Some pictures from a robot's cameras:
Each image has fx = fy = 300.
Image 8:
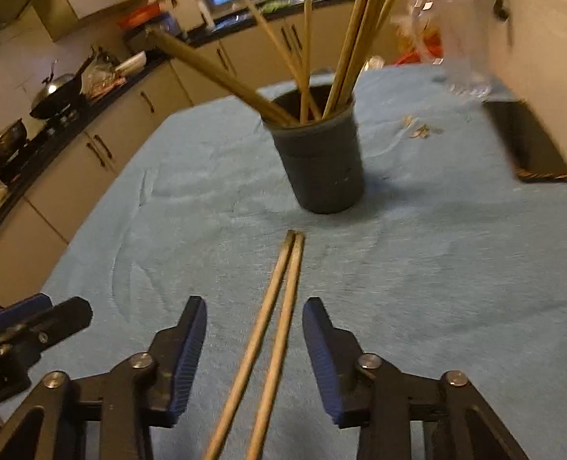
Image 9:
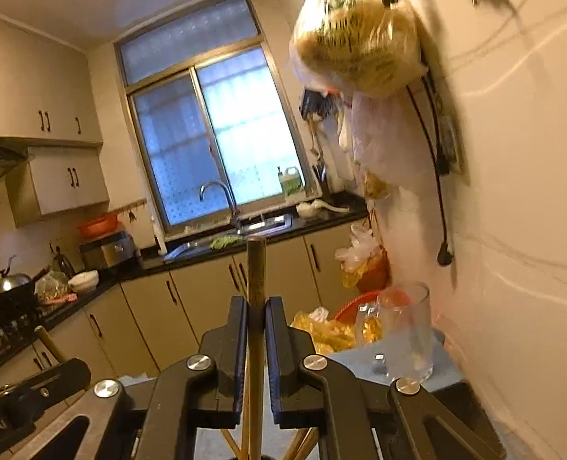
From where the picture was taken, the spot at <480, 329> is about 0.492 m away.
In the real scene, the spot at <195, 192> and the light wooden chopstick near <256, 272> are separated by 2.098 m, point to point.
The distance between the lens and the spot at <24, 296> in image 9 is 0.974 m.
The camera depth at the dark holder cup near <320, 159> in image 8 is 0.235 m.
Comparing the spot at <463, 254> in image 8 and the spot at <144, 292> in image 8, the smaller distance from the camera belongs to the spot at <463, 254> in image 8.
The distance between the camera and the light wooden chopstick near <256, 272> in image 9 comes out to 0.113 m.
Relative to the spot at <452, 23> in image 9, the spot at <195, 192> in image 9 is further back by 1.784 m.
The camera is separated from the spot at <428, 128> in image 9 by 0.522 m.
